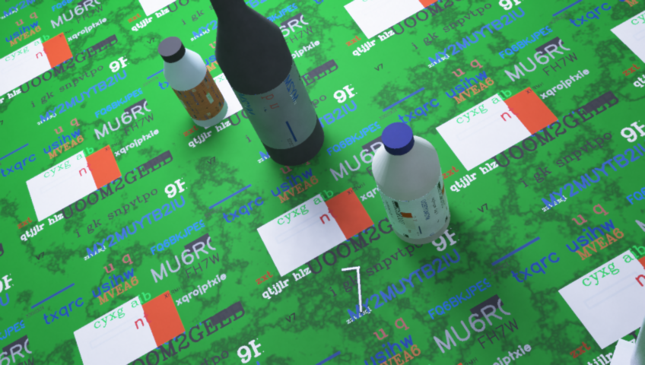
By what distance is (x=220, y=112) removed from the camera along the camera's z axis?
1016 mm

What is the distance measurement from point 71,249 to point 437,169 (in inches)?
19.16

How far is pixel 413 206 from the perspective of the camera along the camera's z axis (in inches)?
31.23

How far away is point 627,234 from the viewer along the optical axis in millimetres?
819

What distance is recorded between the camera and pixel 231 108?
1.032 m

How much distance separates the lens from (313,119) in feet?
3.043

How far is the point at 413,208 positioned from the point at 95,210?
0.436 metres

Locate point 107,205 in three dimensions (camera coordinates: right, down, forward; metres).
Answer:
(-0.276, 0.030, 1.000)

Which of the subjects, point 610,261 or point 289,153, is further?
point 289,153

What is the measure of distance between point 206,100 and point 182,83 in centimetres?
4.8

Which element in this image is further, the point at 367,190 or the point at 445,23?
the point at 445,23

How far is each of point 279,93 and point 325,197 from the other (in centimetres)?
15.1

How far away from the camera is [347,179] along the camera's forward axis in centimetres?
93.5

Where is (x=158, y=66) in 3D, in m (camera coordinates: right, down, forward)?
(-0.232, -0.164, 1.102)

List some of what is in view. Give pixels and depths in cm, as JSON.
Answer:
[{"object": "bottle", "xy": [411, 185], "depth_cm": 76.4}]

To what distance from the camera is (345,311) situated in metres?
0.850

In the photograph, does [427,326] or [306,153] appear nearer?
[427,326]

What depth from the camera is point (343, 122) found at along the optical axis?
0.977 metres
